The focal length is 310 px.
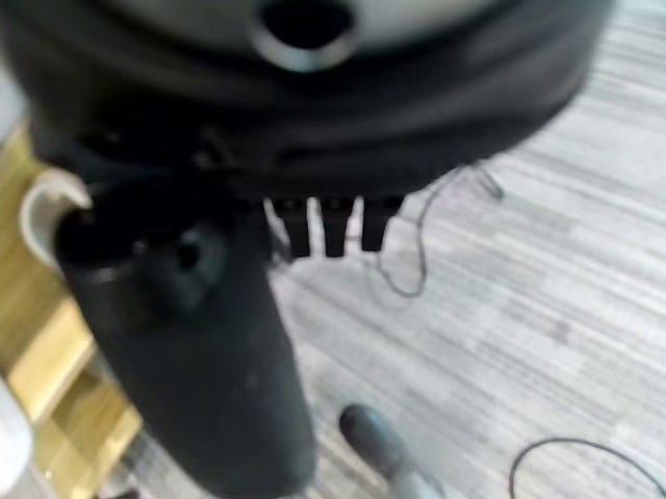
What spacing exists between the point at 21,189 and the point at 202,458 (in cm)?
48.4

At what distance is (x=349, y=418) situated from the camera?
0.512 meters

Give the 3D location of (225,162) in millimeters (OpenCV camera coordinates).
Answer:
(-22, -20, 63)

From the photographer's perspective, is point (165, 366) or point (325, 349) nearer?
point (165, 366)

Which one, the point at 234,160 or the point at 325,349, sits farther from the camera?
the point at 325,349

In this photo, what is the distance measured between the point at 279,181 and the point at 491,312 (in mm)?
543

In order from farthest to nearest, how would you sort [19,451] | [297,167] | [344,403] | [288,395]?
[344,403], [19,451], [288,395], [297,167]

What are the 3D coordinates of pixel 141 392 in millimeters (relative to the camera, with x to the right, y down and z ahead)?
(-49, 33, 79)

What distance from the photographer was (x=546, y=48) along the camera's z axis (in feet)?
0.142

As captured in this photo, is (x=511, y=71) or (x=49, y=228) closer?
(x=511, y=71)

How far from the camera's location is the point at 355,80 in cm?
5.0

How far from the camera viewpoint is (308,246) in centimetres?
14.0

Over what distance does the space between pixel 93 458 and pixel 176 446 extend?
1.861ft

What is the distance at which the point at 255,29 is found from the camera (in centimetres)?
4.6

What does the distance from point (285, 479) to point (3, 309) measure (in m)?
0.491

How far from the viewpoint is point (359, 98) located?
0.169ft

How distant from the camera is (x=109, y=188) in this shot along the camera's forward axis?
0.073m

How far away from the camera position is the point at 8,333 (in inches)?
14.79

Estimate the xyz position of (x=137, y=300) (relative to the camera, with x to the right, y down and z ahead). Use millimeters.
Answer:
(-41, 9, 66)

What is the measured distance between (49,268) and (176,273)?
0.466 meters

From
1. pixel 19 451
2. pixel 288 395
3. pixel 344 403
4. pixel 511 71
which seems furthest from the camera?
pixel 344 403

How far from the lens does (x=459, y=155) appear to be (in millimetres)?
61
